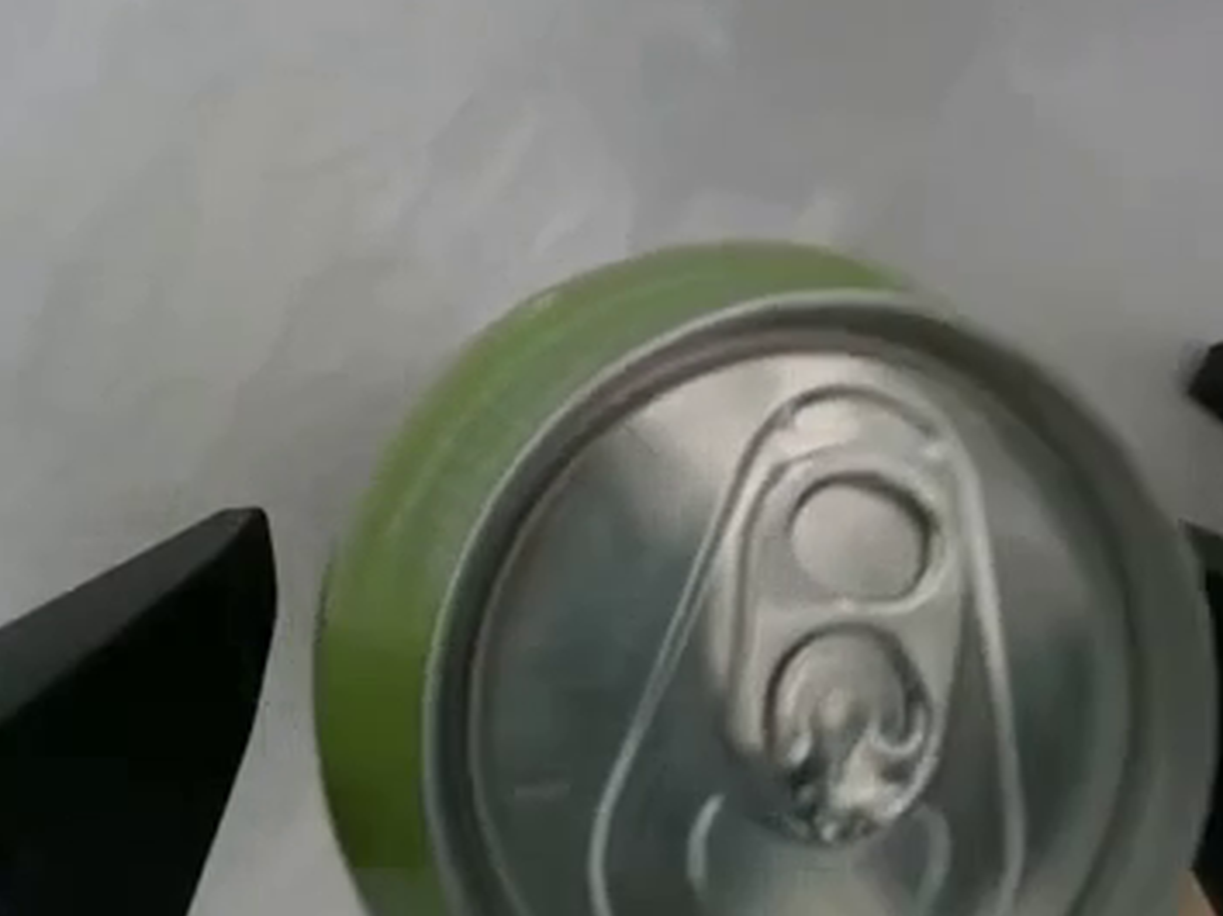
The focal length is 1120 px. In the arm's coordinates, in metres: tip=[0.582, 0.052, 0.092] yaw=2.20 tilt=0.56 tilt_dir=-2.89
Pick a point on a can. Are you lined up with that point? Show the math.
Can: at (765, 658)
Where the gripper would land: (677, 578)
Gap right in the image ≈ -0.007 m, after correcting for the viewing angle (in raw pixels, the point is right of the landing spot)
Gap up in the image ≈ -0.005 m
Image right, in the arm's axes = (cos(yaw), sin(yaw)) = (cos(2.20), sin(2.20)) = (-0.589, 0.808)
Image up, in the arm's axes = (-sin(yaw), cos(yaw)) = (-0.808, -0.589)
Move = gap right × image right + gap up × image up = -0.007 × (-0.589, 0.808) + (-0.005) × (-0.808, -0.589) = (0.008, -0.003) m
Target = tip + move = (0.582, 0.052) + (0.008, -0.003) = (0.590, 0.049) m
Length of the move = √(0.008² + (-0.003)²) = 0.009 m
Lined up (within 0.02 m)? 0.009 < 0.02, so yes
